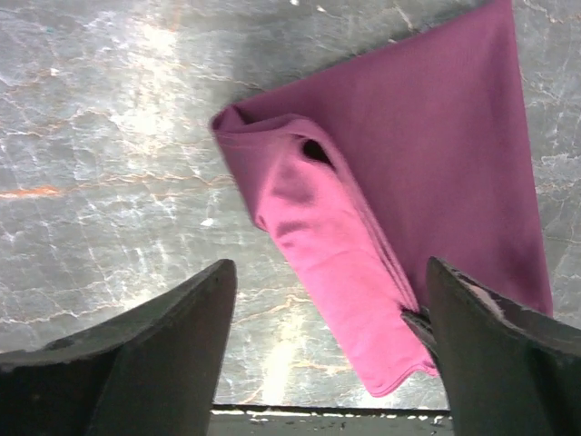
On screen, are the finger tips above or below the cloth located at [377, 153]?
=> Below
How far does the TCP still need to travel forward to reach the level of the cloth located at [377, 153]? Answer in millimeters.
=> Approximately 100 mm
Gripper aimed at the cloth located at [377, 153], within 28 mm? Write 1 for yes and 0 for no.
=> 0
